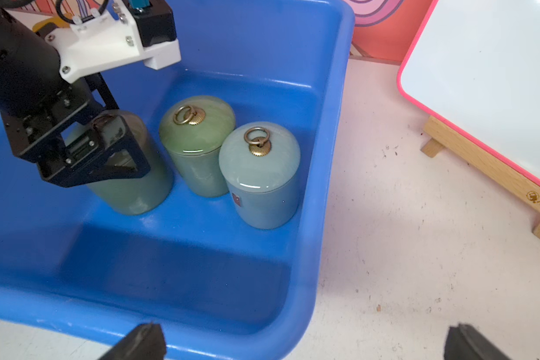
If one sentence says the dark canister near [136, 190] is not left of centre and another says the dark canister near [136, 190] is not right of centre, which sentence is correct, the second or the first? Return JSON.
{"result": "the second"}
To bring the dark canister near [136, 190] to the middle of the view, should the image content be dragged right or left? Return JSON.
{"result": "right"}
